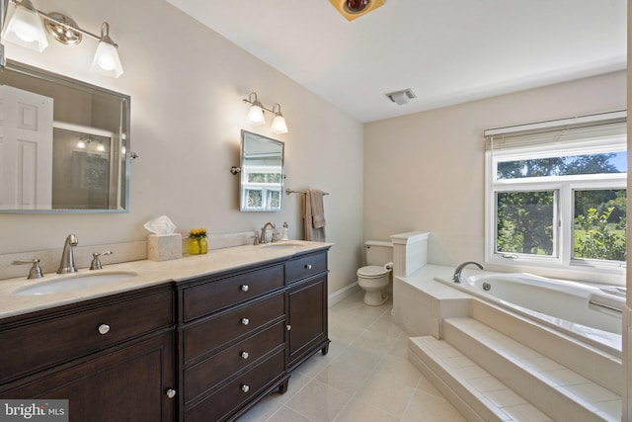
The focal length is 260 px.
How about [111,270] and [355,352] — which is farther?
[355,352]

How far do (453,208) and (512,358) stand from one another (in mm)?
1831

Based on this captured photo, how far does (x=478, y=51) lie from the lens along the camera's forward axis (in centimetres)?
201

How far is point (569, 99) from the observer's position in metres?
2.44

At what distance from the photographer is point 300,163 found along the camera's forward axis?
258 centimetres

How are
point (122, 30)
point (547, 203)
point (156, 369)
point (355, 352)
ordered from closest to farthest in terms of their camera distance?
point (156, 369)
point (122, 30)
point (355, 352)
point (547, 203)

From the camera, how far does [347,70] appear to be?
230 centimetres

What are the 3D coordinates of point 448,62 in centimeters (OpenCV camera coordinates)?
(113, -126, 217)

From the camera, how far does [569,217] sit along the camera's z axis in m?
2.47

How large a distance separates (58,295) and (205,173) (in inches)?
41.3

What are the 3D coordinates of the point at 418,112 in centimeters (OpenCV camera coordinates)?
(130, -125, 324)

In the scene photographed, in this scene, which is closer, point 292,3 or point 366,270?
point 292,3

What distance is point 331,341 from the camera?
2.26 meters

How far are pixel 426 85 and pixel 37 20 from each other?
9.03 feet

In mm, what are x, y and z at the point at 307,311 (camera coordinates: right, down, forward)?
(-60, 722, 1829)

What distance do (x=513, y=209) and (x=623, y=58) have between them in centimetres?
144

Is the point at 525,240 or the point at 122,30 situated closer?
the point at 122,30

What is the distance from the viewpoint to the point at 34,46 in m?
1.08

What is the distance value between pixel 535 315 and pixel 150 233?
2404mm

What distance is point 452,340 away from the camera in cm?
192

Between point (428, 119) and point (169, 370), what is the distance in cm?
343

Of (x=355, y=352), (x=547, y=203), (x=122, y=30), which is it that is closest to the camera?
(x=122, y=30)

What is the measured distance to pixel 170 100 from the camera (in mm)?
1546
